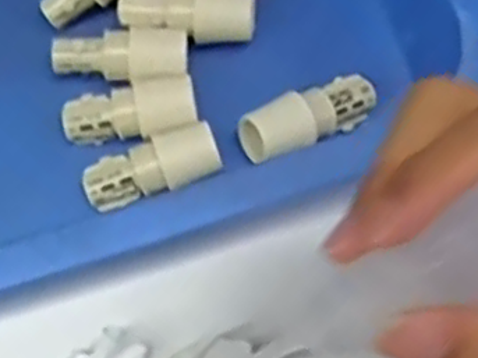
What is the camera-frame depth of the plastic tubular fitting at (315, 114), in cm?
33.4
